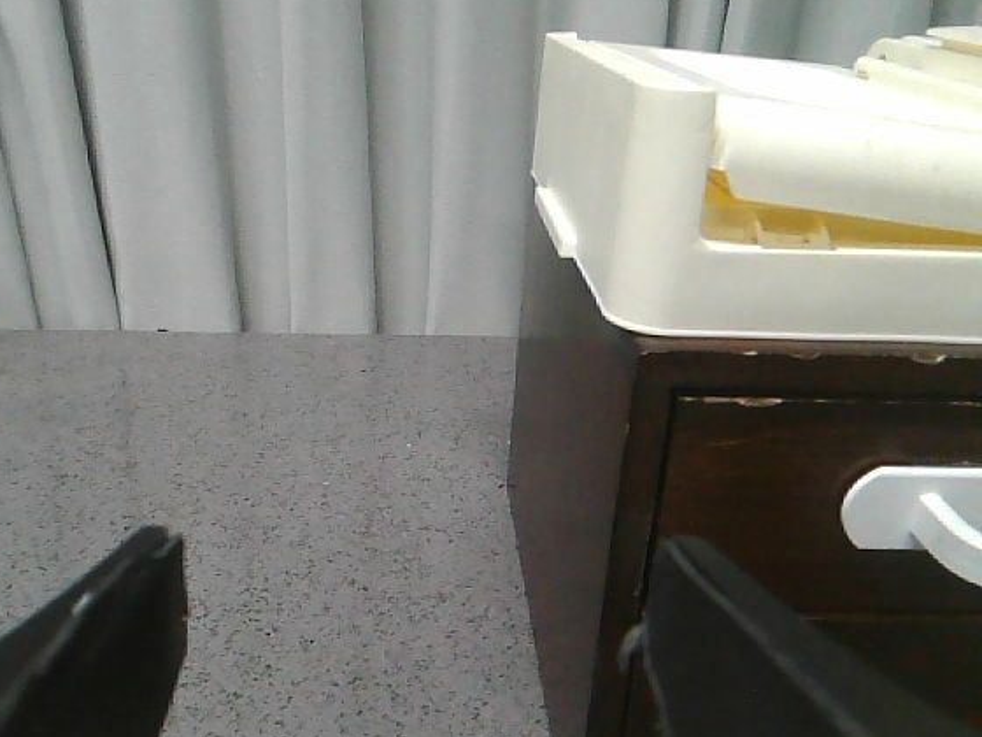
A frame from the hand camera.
(1) To centre the white handle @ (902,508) in the next shot, should the wrist yaw right or left?
Solution: right
(2) Hit the white handle from its left side, as seen in the image: would it move toward the picture's middle?
Solution: no
